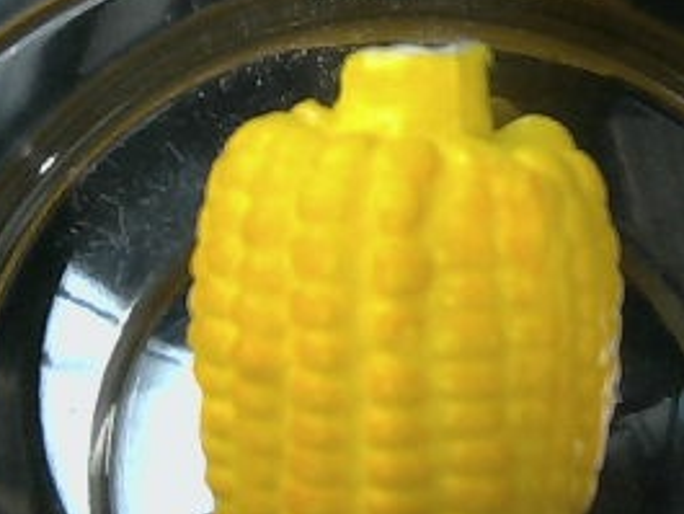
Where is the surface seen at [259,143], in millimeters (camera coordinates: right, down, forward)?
(-10, -14, 147)

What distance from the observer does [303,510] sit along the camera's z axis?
14.2 centimetres

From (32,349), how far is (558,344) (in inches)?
5.43

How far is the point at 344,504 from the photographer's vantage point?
14.0 centimetres

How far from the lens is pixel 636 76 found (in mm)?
214

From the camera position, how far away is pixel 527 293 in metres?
0.14

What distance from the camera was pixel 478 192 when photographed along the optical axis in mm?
137

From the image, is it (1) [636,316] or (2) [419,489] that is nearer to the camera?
(2) [419,489]

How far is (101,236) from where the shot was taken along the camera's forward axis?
243mm

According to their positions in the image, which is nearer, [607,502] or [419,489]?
[419,489]

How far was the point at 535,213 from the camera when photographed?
5.45 inches

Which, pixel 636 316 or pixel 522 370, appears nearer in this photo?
pixel 522 370

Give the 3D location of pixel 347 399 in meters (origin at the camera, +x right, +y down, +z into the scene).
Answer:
(0.001, 0.016, 0.138)

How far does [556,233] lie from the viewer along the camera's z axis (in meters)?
0.14

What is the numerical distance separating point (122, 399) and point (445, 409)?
132 mm

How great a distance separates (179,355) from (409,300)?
0.13 metres

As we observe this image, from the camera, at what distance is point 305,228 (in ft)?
0.45

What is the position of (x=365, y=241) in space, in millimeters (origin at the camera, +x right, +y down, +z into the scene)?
(3, -2, 135)

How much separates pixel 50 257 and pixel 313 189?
0.12m

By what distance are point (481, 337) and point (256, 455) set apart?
3.1 centimetres

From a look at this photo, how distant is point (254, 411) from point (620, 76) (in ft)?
0.35
